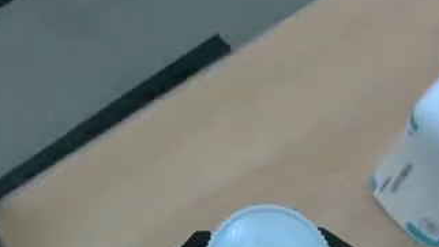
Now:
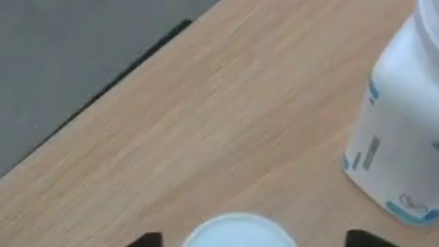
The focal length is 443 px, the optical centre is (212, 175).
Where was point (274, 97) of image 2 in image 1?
[314, 119]
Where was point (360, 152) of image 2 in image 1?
[390, 176]
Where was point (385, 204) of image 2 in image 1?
[405, 224]
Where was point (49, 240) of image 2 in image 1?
[99, 222]
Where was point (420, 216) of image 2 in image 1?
[436, 238]
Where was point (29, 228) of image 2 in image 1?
[82, 209]
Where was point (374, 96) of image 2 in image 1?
[413, 128]
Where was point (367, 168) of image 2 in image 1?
[394, 191]
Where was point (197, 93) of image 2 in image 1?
[244, 107]
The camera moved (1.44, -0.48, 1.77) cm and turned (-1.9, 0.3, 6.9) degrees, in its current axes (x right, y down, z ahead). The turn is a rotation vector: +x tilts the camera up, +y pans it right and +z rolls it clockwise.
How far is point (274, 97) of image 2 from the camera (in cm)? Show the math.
In image 1: (314, 119)
Lens distortion: small
With the camera's turn undone = (314, 119) rotated by (1.9, -0.3, -6.9) degrees = (304, 92)
Shift in x = 304 - 274 = 30 px
Pixels from centre = 304 - 212 = 92 px
Depth = (focal length · move right - pixels from centre · move ahead) / shift = (443 · 1.44 - 92 · 1.77) / 30 = (637.92 - 162.84) / 30 = 475.08 / 30 = 15.8 cm
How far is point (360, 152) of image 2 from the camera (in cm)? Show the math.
In image 1: (390, 176)
Lens distortion: small
With the camera's turn undone = (390, 176) rotated by (1.9, -0.3, -6.9) degrees = (385, 140)
Shift in x = 385 - 360 = 25 px
Pixels from centre = 385 - 212 = 173 px
Depth = (focal length · move right - pixels from centre · move ahead) / shift = (443 · 1.44 - 173 · 1.77) / 25 = (637.92 - 306.21) / 25 = 331.71 / 25 = 13.3 cm
